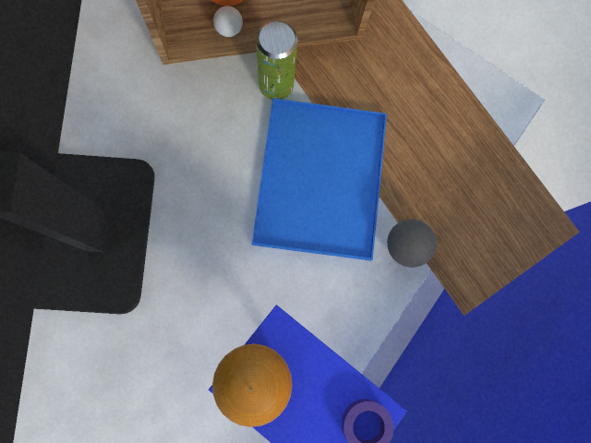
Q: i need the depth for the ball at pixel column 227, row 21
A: ~762 mm
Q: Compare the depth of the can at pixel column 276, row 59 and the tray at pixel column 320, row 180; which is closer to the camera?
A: the can
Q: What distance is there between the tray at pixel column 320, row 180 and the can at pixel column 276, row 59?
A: ~188 mm
